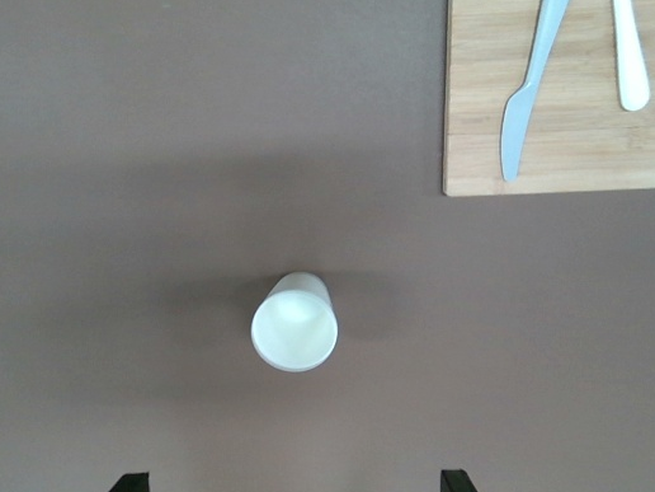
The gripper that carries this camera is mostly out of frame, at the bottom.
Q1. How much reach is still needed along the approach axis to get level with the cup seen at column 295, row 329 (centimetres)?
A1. 31.5 centimetres

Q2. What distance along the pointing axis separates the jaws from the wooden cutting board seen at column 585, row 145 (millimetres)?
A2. 292 millimetres

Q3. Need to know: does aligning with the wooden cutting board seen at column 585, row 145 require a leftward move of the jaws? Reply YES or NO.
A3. NO

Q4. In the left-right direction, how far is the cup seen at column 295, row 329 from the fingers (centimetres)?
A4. left: 1.8 centimetres

